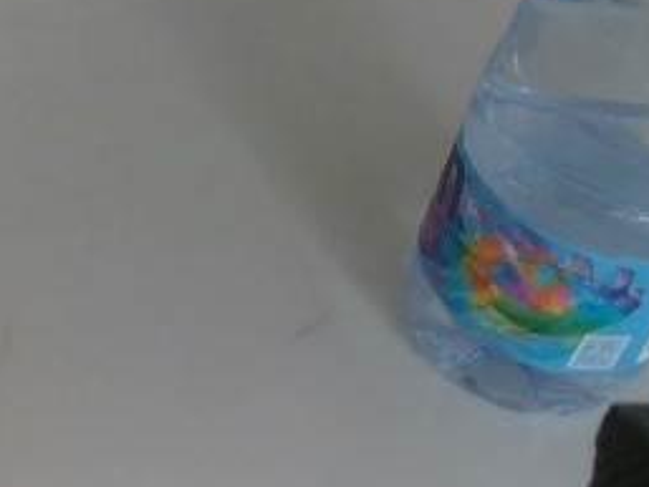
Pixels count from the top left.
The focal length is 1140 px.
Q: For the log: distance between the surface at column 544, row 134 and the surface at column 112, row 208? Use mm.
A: 125
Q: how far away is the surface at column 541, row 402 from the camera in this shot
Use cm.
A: 29.7
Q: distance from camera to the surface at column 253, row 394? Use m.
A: 0.285
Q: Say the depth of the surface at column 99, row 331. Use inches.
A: 11.2
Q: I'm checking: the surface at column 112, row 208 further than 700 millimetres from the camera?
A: no
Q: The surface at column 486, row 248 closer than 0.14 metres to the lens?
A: no
